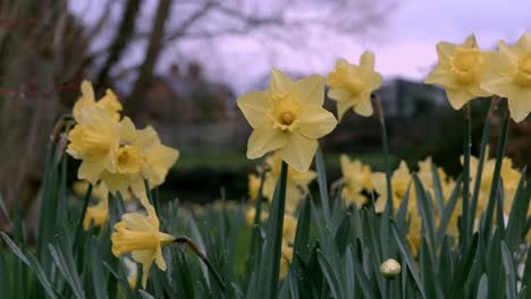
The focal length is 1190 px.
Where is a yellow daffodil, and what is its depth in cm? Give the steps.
Location: (287, 119)
Edges: (277, 151), (305, 77)
Span in the image = sqrt((305 - 277)^2 + (151 - 77)^2) = 79 px
Physical span: about 7.3 cm
Distance from the camera = focal length * physical span / span in the image = 1190 * 7.3 / 79 = 110.0 cm
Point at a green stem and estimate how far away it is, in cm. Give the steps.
Location: (465, 177)
Edges: (464, 245), (466, 103)
Span in the image = sqrt((466 - 464)^2 + (245 - 103)^2) = 142 px
Physical span: about 14.8 cm
Distance from the camera = focal length * physical span / span in the image = 1190 * 14.8 / 142 = 124.0 cm
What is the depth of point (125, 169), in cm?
123.5
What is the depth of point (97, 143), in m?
1.21
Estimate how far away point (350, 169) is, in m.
1.64
